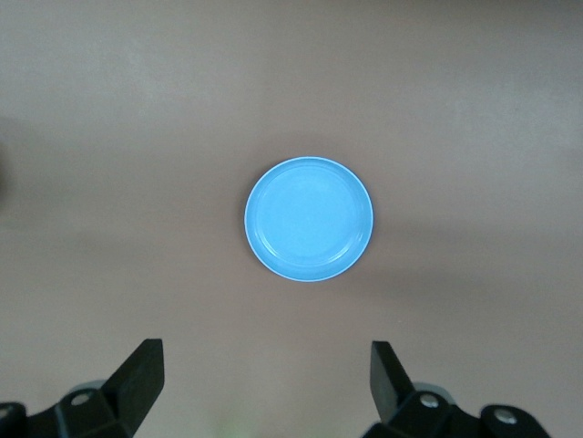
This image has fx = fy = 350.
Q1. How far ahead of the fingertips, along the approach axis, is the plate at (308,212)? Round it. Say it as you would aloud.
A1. Forty centimetres.

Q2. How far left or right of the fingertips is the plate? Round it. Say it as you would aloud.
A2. Right four centimetres.

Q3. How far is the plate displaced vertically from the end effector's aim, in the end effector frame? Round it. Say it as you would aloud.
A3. Up three centimetres.

